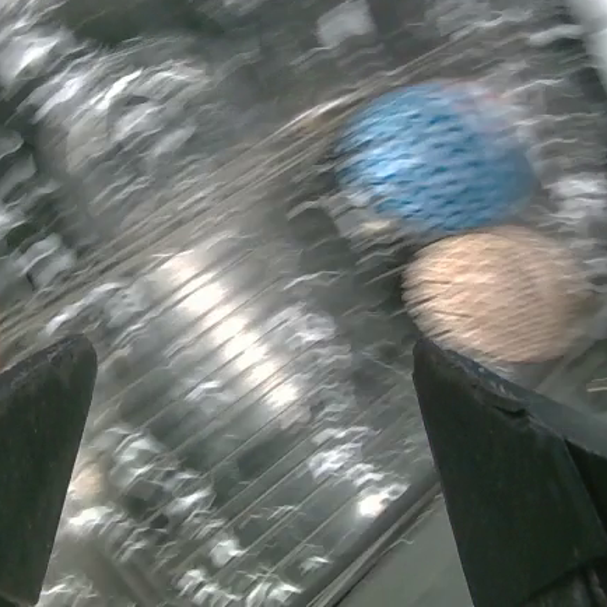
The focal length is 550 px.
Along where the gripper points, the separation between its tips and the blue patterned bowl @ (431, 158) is 239mm.
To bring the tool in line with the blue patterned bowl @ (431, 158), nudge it right.
